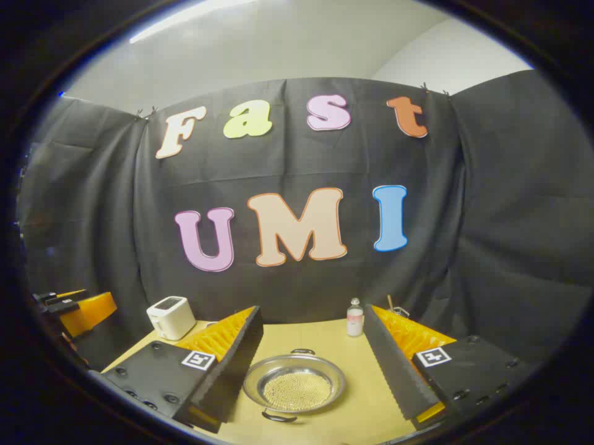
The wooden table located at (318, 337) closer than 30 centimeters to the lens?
no

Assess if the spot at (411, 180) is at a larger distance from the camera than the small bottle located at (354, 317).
yes

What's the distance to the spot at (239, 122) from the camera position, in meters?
~0.768 meters

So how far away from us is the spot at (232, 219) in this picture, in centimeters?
~76.9 centimeters

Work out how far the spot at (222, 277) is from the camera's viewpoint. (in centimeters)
~77.4 centimeters

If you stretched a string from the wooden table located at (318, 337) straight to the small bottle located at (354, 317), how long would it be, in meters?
~0.178 meters

